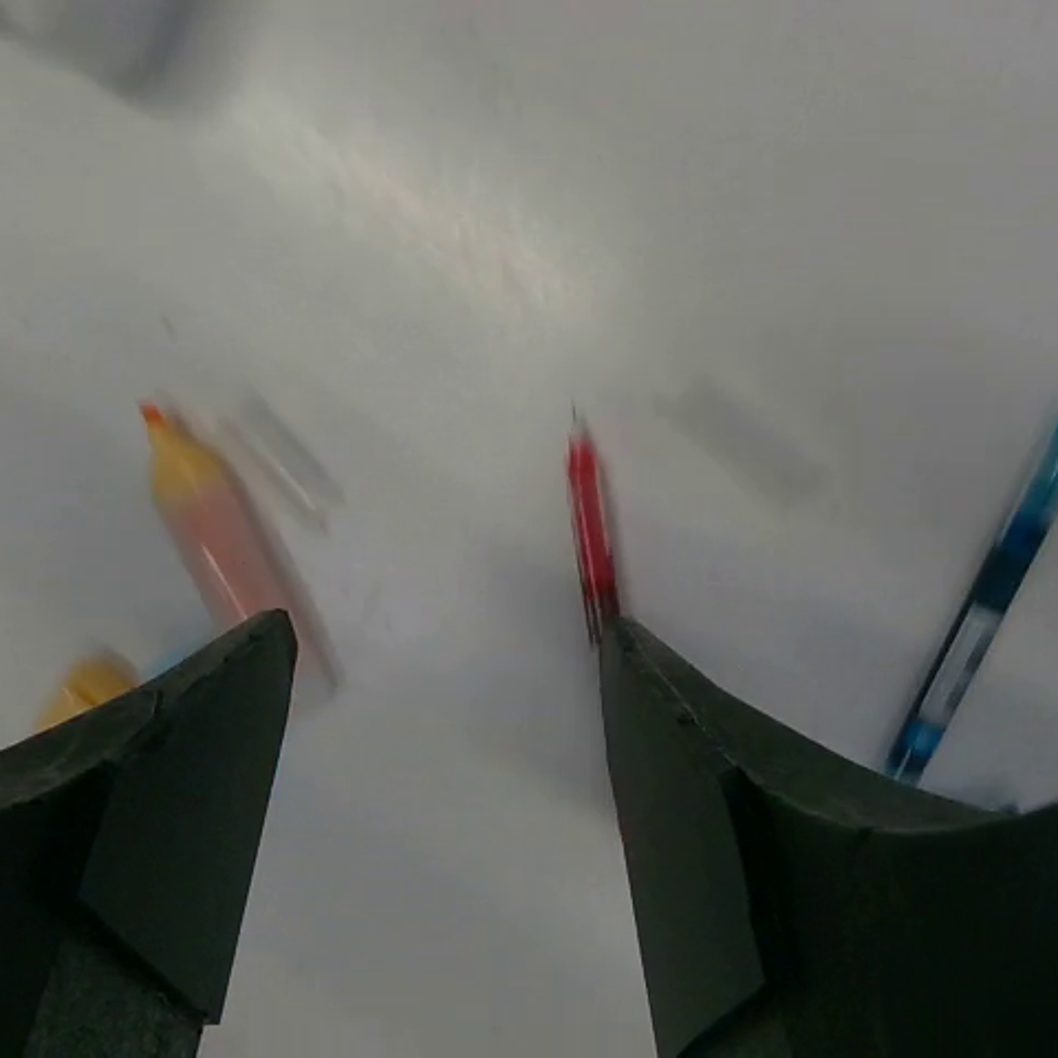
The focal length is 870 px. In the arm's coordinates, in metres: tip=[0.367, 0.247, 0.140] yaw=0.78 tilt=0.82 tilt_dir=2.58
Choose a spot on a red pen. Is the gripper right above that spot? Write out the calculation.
Red pen: pixel (585, 479)
Spot straight below the gripper: (543, 563)
Offset right in the image ≈ 0.013 m
Offset up in the image ≈ 0.024 m
Image right, in the arm's axes = (cos(yaw), sin(yaw)) = (cos(0.78), sin(0.78)) = (0.711, 0.703)
Image up, in the arm's axes = (-sin(yaw), cos(yaw)) = (-0.703, 0.711)
Move = offset right * image right + offset up * image up = 0.013 * (0.711, 0.703) + 0.024 * (-0.703, 0.711) = (-0.008, 0.026) m
New position = tip + move = (0.367, 0.247) + (-0.008, 0.026) = (0.359, 0.273) m
Distance to move = sqrt((-0.008)^2 + 0.026^2) = 0.027 m
Lined up (within 0.02 m)? 0.027 >= 0.02, so no
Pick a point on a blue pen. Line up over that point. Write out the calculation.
Blue pen: pixel (1017, 545)
Spot straight below the gripper: (543, 563)
Offset right in the image ≈ 0.122 m
Offset up in the image ≈ 0.008 m
Image right, in the arm's axes = (cos(yaw), sin(yaw)) = (cos(0.78), sin(0.78)) = (0.711, 0.703)
Image up, in the arm's axes = (-sin(yaw), cos(yaw)) = (-0.703, 0.711)
Move = offset right * image right + offset up * image up = 0.122 * (0.711, 0.703) + 0.008 * (-0.703, 0.711) = (0.081, 0.091) m
New position = tip + move = (0.367, 0.247) + (0.081, 0.091) = (0.448, 0.338) m
Distance to move = sqrt(0.081^2 + 0.091^2) = 0.122 m
Lined up already (within 0.02 m)? 0.122 >= 0.02, so no
